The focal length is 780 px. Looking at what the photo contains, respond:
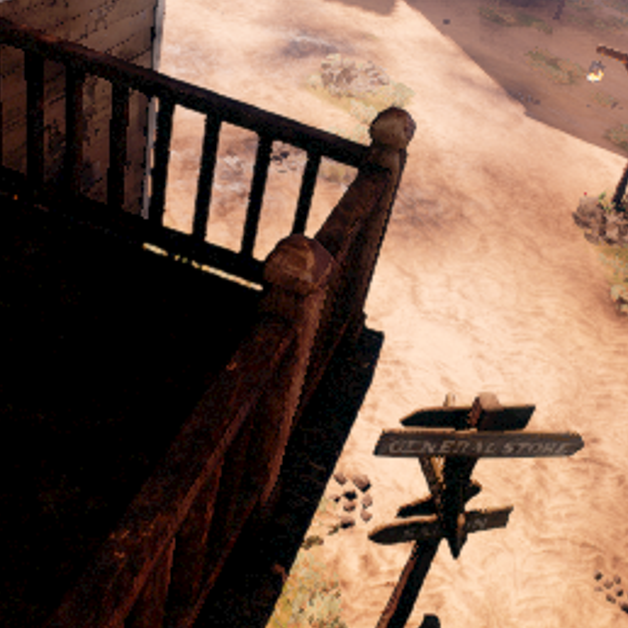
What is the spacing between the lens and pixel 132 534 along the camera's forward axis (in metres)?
1.58

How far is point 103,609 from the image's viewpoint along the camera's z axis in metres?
1.47

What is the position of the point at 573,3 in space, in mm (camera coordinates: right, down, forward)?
(9442, -11317, 26487)

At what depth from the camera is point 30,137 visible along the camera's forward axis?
3.42m

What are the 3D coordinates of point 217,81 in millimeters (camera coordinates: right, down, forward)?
(-1970, -4957, 16398)

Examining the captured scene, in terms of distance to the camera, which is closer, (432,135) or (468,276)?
(468,276)

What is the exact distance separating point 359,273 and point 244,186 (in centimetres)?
1060

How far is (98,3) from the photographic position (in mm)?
6417

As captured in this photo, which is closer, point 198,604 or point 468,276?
point 198,604

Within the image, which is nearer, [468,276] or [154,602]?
[154,602]

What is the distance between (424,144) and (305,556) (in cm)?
1009

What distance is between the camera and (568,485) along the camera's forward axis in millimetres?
9626

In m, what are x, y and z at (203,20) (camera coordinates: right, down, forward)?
(-2.59, -7.08, 18.53)

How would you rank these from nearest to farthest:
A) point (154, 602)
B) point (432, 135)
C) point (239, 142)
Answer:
point (154, 602) → point (239, 142) → point (432, 135)

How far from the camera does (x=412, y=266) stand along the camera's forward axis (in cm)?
1259

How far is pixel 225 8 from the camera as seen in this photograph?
19518 mm

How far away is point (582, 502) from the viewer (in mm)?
9446

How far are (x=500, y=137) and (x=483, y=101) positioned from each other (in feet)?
6.25

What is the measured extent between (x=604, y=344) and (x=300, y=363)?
35.1ft

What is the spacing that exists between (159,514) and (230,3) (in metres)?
20.2

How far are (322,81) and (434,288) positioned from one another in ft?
22.7

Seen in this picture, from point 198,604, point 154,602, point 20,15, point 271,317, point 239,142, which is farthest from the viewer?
point 239,142

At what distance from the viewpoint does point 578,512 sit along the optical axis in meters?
9.33
